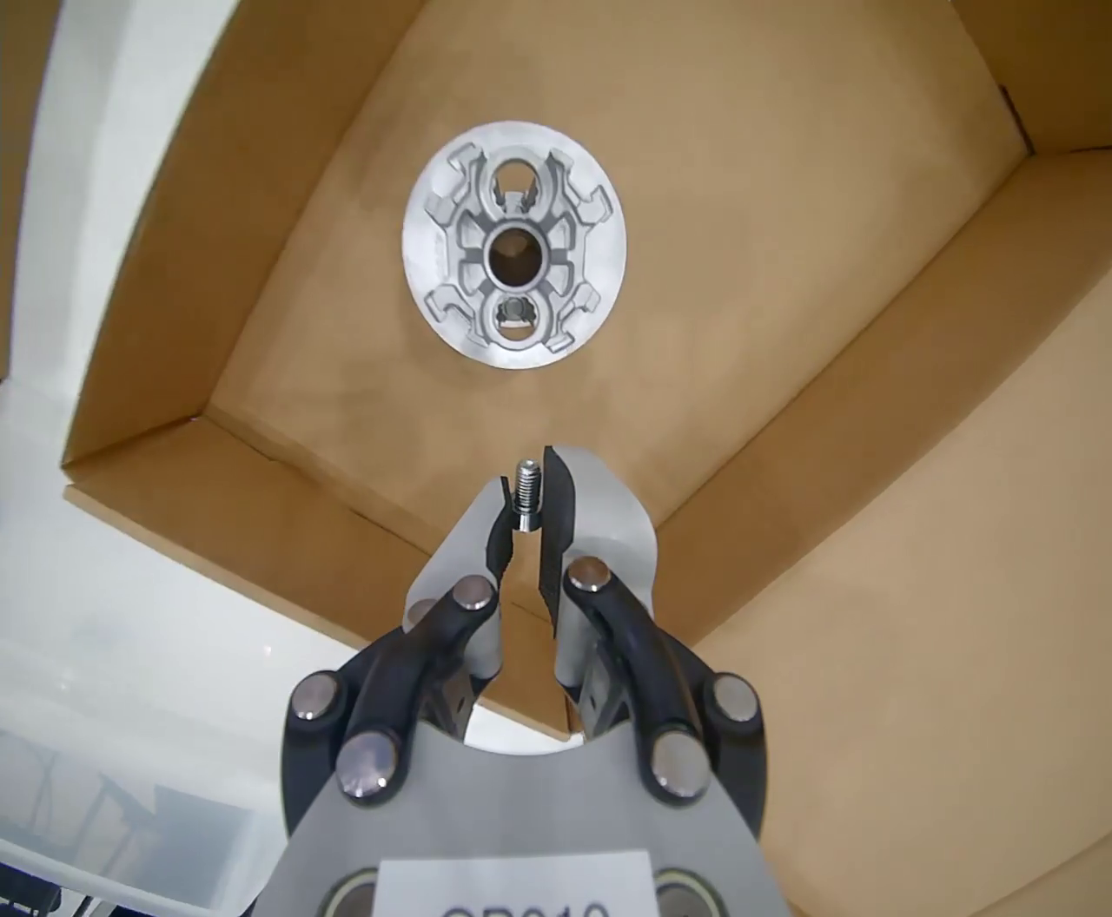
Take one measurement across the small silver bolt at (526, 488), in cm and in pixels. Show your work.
Actual size ≈ 2.1 cm
Edges: (525, 532), (528, 459)
Apparent size = √((528 − 525)² + (532 − 459)²) = 73 px
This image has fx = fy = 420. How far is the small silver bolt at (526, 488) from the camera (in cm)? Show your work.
Depth = focal length × actual size / apparent size = 420 × 2.1 / 73 = 12.1 cm
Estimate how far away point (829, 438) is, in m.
0.170
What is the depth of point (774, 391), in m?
0.188
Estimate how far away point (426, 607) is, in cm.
8.5
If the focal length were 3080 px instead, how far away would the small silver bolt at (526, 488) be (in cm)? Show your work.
Depth = focal length × actual size / apparent size = 3080 × 2.1 / 73 = 88.6 cm
